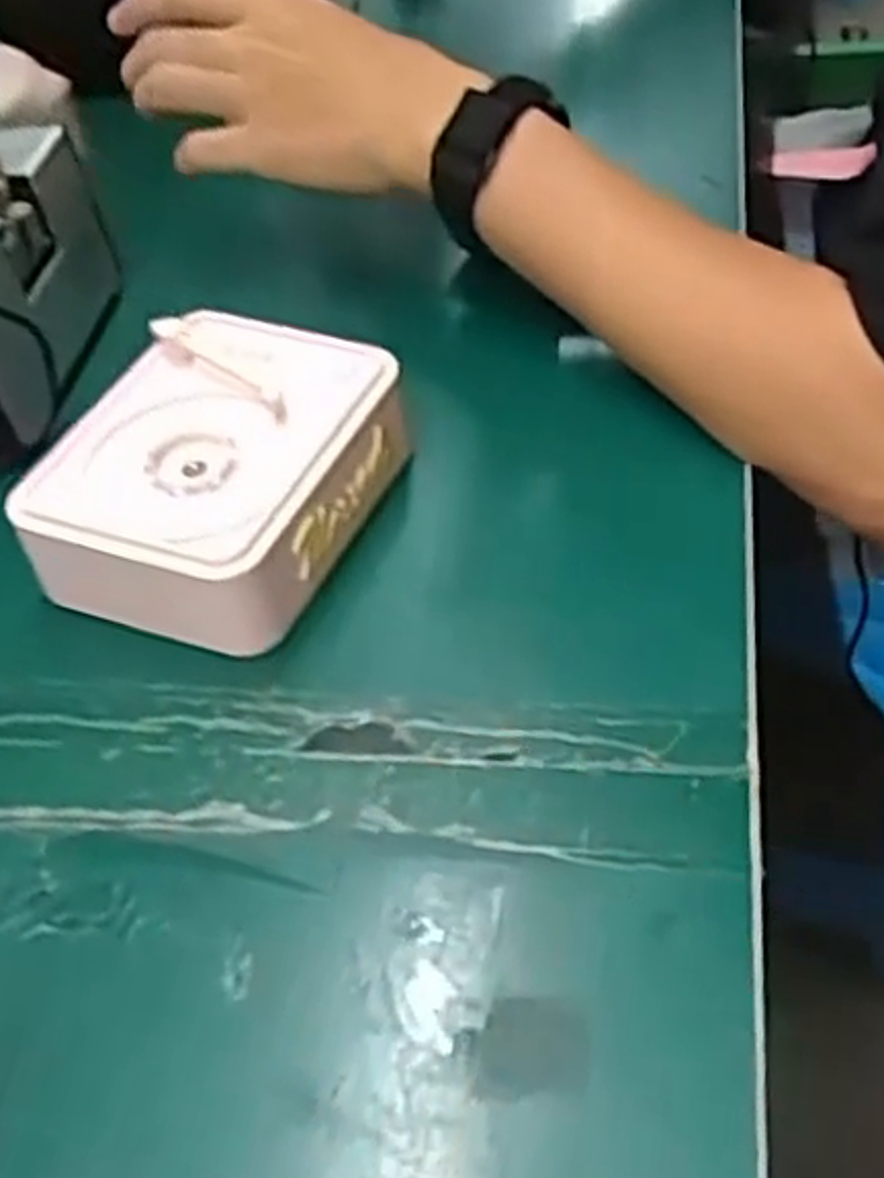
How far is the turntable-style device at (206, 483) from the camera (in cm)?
47.3
